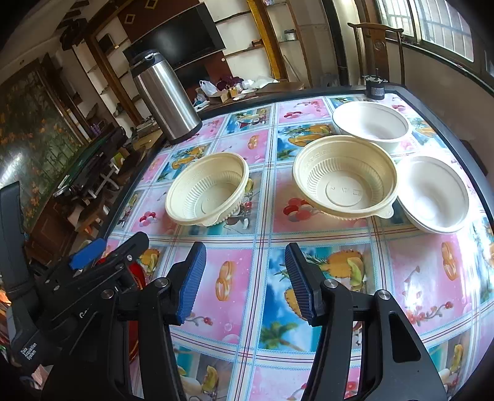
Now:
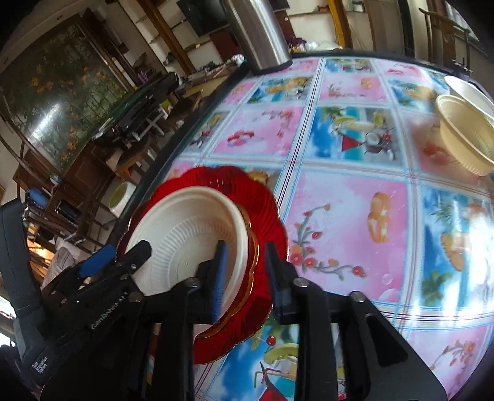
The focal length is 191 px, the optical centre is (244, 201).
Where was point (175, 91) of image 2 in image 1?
[124, 146]
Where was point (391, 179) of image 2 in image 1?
[241, 247]
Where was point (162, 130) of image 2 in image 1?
[117, 184]
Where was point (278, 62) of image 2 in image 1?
[189, 129]
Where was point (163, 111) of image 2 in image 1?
[115, 166]
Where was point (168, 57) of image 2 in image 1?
[118, 108]
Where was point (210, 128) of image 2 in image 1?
[130, 208]
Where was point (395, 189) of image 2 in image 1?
[241, 256]
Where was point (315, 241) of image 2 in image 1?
hidden
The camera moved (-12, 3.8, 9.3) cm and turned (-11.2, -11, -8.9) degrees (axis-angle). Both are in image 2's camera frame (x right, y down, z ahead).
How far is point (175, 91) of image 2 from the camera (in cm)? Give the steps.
Same point in image 1: (124, 146)
Lens distortion: too large to triangulate
Depth ~ 157.0 cm
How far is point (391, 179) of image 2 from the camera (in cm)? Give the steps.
Same point in image 1: (241, 247)
Lens distortion: too large to triangulate
Depth ~ 15.9 cm
